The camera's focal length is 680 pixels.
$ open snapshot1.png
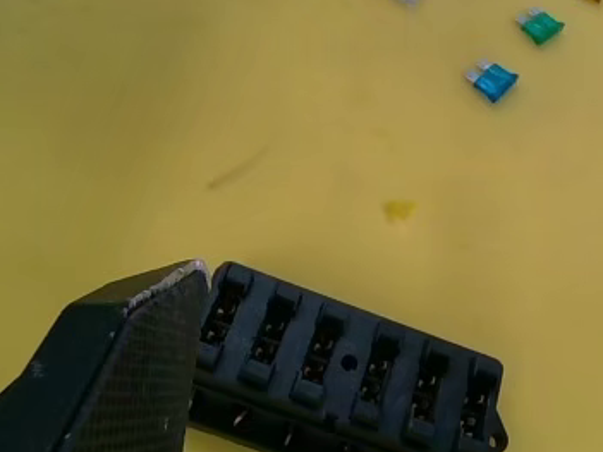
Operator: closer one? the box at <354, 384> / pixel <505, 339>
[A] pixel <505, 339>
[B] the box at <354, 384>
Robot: B
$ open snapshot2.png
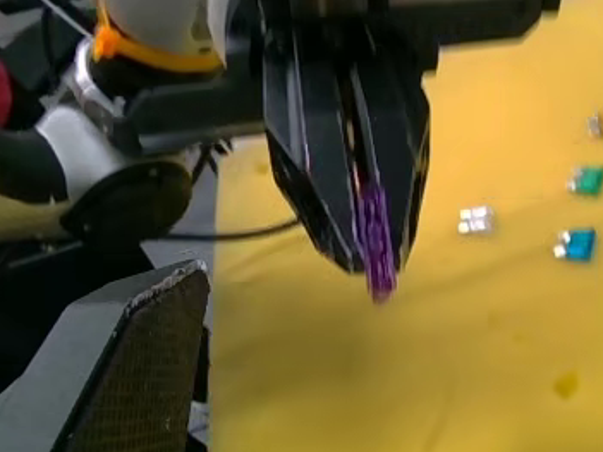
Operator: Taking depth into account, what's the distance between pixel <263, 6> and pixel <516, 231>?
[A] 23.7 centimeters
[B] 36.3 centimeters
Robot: A
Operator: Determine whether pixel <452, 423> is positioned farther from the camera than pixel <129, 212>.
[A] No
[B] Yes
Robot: A
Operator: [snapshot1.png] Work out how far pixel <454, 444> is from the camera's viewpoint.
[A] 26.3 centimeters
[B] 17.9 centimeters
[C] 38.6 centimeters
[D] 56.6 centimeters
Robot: B
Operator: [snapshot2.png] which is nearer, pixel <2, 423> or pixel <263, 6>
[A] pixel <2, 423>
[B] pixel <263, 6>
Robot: A
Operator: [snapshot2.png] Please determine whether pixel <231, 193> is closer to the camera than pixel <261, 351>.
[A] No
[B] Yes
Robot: A
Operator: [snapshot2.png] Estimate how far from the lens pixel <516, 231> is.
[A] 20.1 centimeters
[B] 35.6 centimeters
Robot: B
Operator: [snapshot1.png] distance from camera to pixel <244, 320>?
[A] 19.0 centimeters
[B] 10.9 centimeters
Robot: A
